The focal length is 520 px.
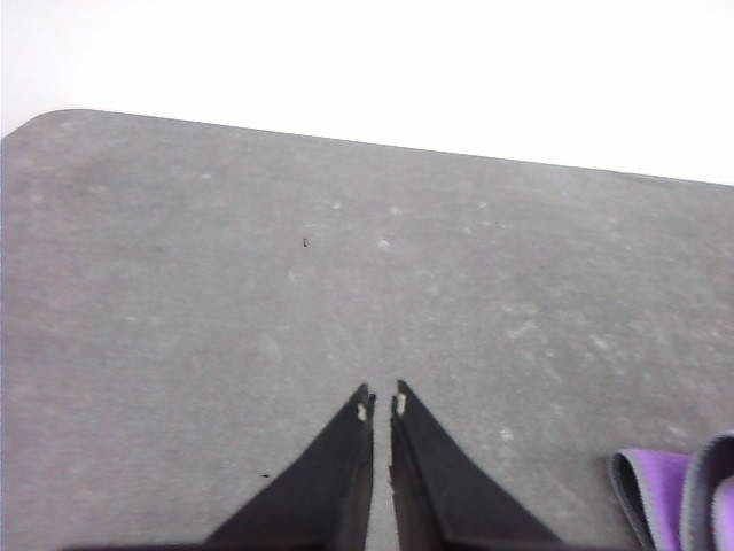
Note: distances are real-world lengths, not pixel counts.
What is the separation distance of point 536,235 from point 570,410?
0.259m

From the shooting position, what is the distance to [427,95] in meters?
0.708

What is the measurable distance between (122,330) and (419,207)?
0.343 meters

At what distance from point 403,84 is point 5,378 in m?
0.559

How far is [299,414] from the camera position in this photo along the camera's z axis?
32.8cm

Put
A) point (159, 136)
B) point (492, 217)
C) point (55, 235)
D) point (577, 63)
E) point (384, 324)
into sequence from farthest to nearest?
point (577, 63) → point (159, 136) → point (492, 217) → point (55, 235) → point (384, 324)

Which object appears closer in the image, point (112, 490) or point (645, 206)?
point (112, 490)

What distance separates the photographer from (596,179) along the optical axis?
2.483 ft

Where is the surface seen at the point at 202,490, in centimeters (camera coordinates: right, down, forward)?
(-9.5, 11.4, 27.8)

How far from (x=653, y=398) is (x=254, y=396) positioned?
29.1 cm

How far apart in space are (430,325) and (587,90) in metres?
0.481

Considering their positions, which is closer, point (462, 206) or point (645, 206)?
point (462, 206)

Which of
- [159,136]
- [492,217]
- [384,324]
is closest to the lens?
[384,324]

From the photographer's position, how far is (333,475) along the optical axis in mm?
83

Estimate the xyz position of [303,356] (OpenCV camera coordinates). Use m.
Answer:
(-0.056, 0.058, 0.372)

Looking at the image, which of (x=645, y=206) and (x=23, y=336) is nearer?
(x=23, y=336)

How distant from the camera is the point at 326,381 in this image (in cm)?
35.6

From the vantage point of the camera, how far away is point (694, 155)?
785 millimetres

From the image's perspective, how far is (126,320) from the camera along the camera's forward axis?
14.74 inches

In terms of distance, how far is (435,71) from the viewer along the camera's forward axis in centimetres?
69.1

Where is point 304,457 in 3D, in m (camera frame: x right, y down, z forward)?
(-0.013, 0.031, 0.089)

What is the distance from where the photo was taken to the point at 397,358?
15.13 inches

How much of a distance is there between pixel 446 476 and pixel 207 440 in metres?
0.255
